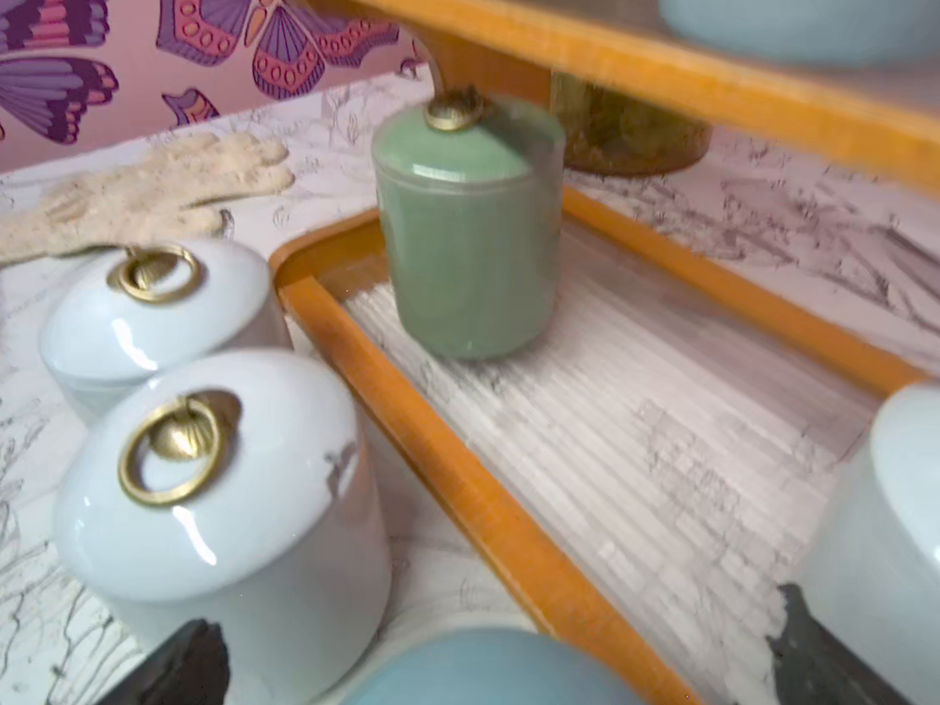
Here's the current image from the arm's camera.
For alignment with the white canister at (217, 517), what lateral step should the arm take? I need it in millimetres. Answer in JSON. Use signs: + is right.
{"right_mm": -64}
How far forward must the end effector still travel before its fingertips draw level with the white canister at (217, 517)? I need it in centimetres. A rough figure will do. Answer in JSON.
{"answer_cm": 3}
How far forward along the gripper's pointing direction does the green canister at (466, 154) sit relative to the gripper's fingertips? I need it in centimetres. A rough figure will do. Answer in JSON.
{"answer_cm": 15}
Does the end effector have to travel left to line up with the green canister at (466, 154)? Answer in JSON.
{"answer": true}
